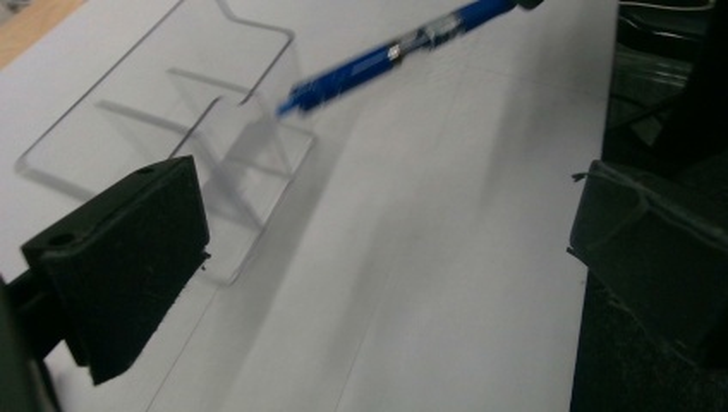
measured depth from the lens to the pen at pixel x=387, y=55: 15 cm
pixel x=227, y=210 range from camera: 23 cm
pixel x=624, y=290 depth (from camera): 7 cm
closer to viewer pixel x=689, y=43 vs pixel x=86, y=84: pixel x=86, y=84
